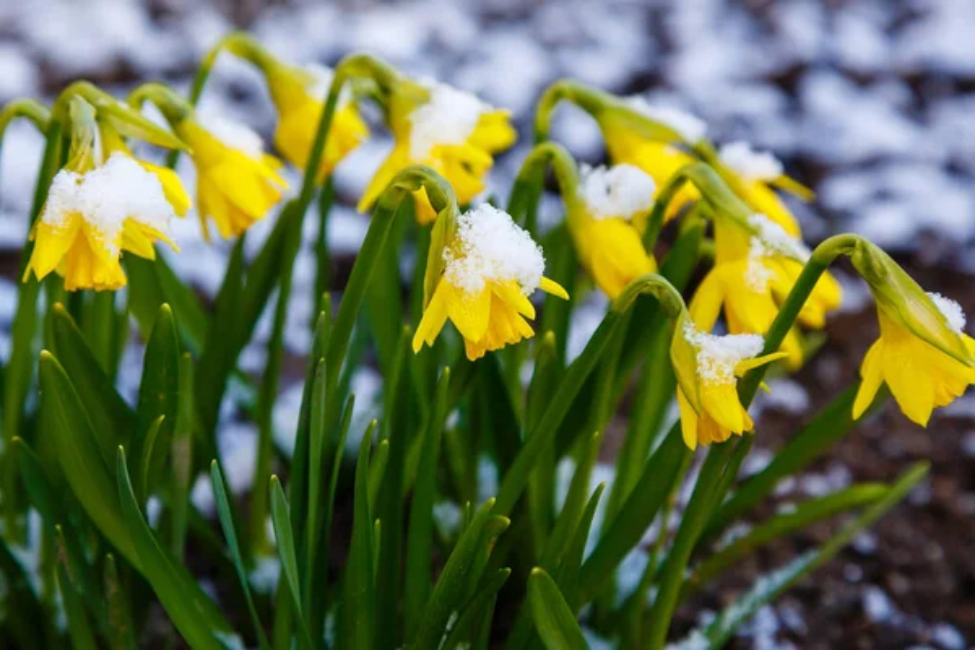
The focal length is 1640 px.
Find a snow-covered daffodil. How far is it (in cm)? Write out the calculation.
Position in the image: (486, 283)
Edge pixels: (467, 355), (511, 218)
Span in pixels = sqrt((511 - 467)^2 + (355 - 218)^2) = 144 px
Actual span ≈ 4.2 cm
Distance = focal length * actual span / span in pixels = 1640 * 4.2 / 144 = 47.8 cm
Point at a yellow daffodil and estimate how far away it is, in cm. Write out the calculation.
Position in the image: (441, 140)
Edge pixels: (359, 202), (506, 111)
Span in pixels = sqrt((506 - 359)^2 + (202 - 111)^2) = 173 px
Actual span ≈ 6.0 cm
Distance = focal length * actual span / span in pixels = 1640 * 6.0 / 173 = 56.9 cm
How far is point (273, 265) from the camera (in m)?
0.608
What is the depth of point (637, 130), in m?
0.594
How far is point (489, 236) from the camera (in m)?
0.484
